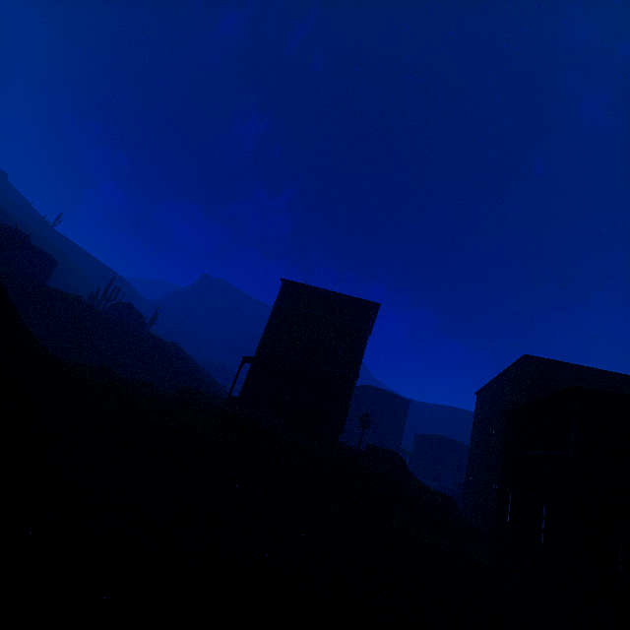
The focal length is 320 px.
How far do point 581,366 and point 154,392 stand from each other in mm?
25577

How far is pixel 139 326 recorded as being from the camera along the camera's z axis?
140ft

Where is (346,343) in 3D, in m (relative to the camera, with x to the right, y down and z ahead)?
(2.41, 2.18, 24.44)

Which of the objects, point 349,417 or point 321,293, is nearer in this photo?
point 321,293

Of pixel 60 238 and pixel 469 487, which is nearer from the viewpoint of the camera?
pixel 469 487

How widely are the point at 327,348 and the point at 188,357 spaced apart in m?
27.3

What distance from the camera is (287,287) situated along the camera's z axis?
2644cm

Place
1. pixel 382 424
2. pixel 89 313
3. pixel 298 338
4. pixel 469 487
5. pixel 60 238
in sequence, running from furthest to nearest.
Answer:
1. pixel 60 238
2. pixel 382 424
3. pixel 89 313
4. pixel 469 487
5. pixel 298 338

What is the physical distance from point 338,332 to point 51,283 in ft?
176

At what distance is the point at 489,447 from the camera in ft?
77.5

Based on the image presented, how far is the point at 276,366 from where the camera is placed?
21844 millimetres

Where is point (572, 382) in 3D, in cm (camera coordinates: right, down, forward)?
(1523, 399, 1864)

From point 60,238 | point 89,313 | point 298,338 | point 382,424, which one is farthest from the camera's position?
point 60,238

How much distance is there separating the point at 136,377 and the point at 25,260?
60.3 ft

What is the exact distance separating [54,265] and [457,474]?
5961 centimetres

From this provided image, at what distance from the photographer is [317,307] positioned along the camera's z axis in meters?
25.6

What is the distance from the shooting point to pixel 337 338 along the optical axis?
24625 millimetres

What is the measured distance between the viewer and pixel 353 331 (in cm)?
2472

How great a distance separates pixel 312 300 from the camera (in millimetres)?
25875

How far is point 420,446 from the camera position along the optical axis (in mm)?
51469

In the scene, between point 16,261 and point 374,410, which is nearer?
point 16,261

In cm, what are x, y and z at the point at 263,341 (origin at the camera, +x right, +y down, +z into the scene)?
(-410, 207, 2497)

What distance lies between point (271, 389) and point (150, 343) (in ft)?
70.0
